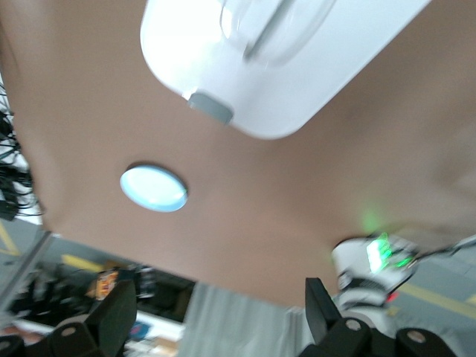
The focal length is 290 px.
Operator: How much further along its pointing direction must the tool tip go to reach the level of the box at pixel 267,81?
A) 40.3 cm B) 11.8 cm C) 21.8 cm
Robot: C
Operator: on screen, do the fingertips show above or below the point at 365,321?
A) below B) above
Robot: B
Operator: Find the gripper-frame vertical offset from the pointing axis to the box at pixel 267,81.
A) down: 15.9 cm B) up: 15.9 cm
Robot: B
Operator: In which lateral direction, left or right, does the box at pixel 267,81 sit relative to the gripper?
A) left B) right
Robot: B
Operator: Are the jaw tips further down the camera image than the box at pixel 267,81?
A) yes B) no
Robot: A
